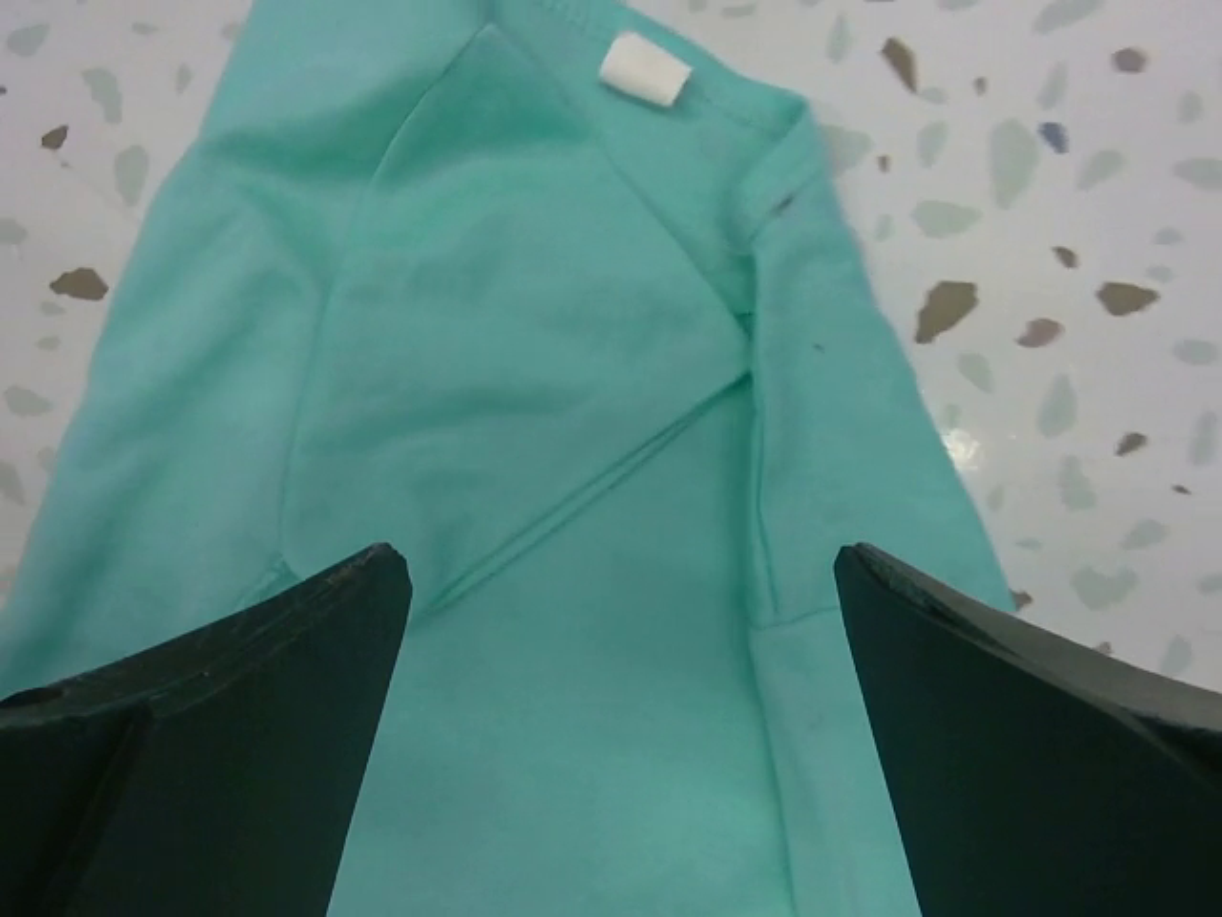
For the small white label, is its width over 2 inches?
no
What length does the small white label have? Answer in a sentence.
Taking its longest dimension, the small white label measures about 1.0 inches.
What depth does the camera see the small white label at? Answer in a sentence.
By my estimate, the small white label is 9.3 inches from the camera.
